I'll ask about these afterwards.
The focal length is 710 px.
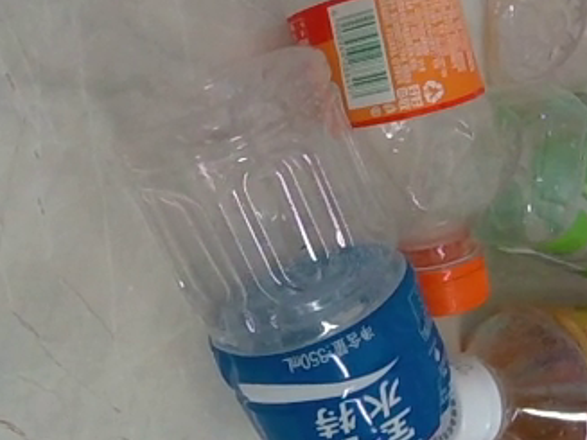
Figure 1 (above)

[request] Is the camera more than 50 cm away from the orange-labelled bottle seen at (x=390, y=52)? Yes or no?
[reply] No
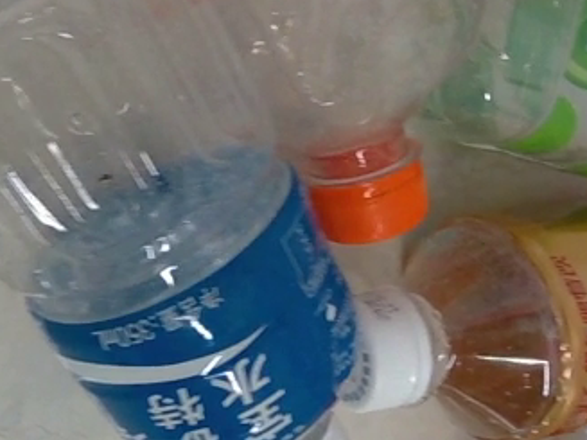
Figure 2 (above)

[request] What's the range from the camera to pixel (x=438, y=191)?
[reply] It's 23.7 cm away.
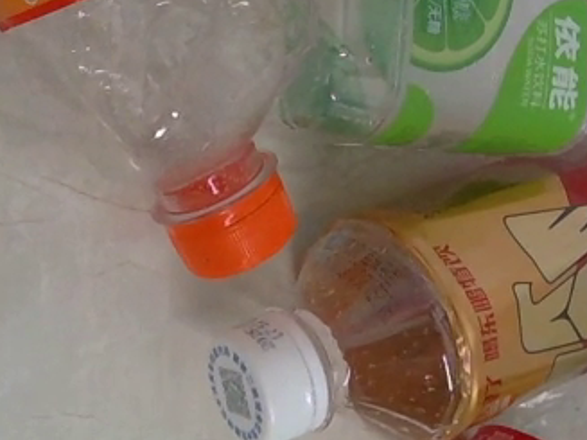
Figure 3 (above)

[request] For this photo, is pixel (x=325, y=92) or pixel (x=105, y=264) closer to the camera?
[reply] Pixel (x=325, y=92), by the look of it.
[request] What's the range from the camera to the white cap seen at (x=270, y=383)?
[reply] Roughly 16.3 cm.
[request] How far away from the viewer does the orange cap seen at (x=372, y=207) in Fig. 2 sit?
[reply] 17.5 cm from the camera.
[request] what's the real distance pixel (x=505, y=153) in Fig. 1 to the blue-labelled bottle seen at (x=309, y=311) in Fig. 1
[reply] I'd say 9.7 cm.
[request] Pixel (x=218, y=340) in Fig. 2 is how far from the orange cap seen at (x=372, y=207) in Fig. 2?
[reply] roughly 5.8 cm
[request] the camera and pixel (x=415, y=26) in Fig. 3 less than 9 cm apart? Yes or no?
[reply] No
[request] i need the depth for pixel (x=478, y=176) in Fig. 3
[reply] 22.6 cm from the camera.
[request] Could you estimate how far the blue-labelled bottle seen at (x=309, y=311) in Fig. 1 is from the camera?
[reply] Roughly 19.4 cm from the viewpoint.
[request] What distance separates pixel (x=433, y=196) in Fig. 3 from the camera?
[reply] That's 21.6 cm.
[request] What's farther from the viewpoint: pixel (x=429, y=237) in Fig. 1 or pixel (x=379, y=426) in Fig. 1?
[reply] Pixel (x=429, y=237) in Fig. 1 is the more distant one.
